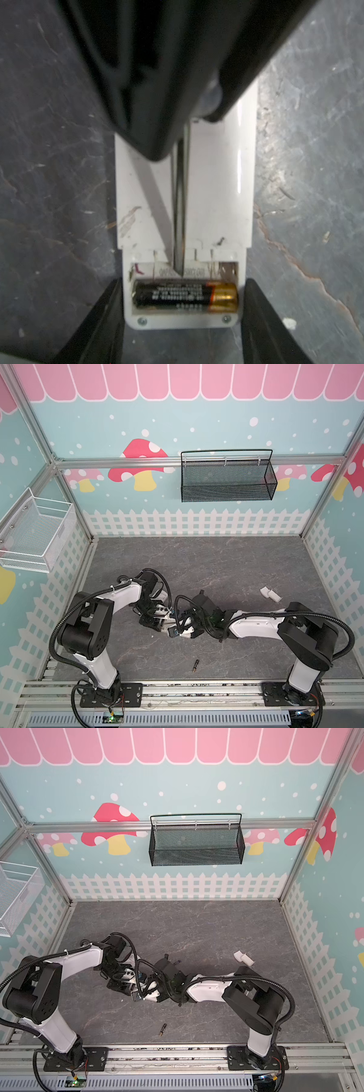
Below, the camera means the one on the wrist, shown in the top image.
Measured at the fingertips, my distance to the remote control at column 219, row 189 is 51 mm.
